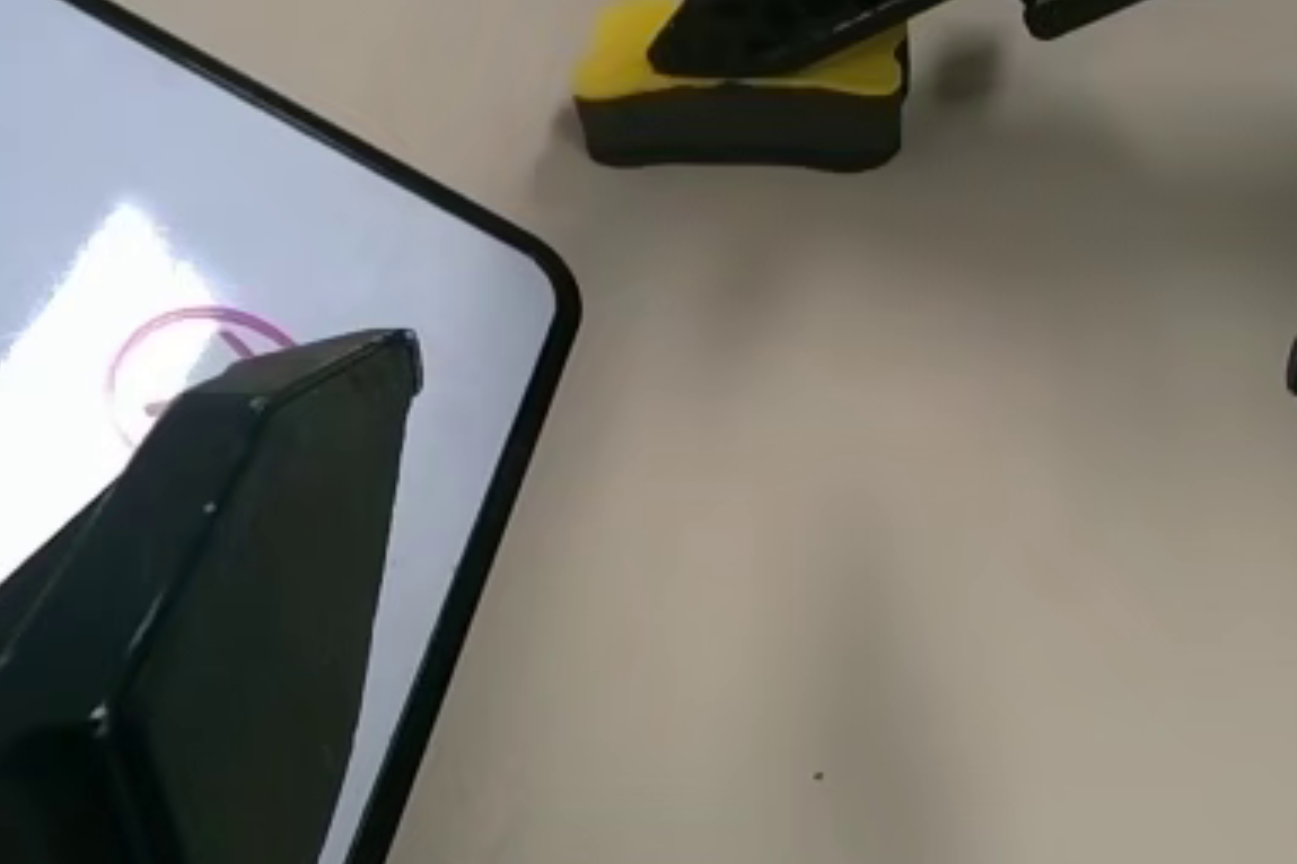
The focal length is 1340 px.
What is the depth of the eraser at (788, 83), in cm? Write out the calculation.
Real size ≈ 7.4 cm
Edge pixels: (574, 80), (905, 85)
Apparent size = sqrt((905 - 574)^2 + (85 - 80)^2) = 331 px
Depth = focal length * real size / apparent size = 1340 * 7.4 / 331 = 30.0 cm
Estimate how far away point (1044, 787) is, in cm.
18.8
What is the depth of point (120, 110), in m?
0.196
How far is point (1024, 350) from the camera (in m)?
0.251
